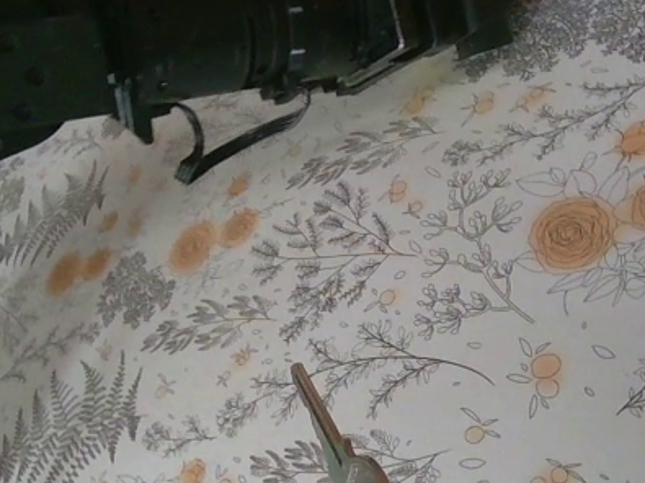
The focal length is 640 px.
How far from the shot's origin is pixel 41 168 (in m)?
0.657

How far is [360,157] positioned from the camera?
1.301ft

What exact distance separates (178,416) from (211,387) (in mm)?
27

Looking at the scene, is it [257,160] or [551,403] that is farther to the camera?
[257,160]

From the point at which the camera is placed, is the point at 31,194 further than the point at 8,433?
Yes

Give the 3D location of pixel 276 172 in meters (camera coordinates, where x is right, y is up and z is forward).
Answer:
(-0.030, 0.046, 0.438)

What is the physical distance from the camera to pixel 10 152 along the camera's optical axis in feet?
0.788

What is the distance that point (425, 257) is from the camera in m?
0.330

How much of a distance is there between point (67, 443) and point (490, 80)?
351mm

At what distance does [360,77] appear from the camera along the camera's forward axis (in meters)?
0.323

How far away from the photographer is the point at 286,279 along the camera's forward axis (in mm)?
380

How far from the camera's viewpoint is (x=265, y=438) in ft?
1.084

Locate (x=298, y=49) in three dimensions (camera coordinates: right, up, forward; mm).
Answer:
(-10, 83, 285)

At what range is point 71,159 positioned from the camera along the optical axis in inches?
24.77

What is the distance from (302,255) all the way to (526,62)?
16.9 centimetres

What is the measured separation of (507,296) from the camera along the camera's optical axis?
0.292 m

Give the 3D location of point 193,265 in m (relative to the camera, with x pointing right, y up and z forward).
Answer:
(-0.087, -0.017, 0.439)

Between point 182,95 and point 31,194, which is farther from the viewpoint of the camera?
point 31,194

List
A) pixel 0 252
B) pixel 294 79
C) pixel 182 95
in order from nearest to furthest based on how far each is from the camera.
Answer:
pixel 182 95
pixel 294 79
pixel 0 252

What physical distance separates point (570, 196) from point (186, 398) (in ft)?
0.797

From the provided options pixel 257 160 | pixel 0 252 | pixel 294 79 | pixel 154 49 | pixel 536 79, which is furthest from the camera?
pixel 0 252

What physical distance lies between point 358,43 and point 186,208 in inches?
8.72

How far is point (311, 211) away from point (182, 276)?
10.6 cm
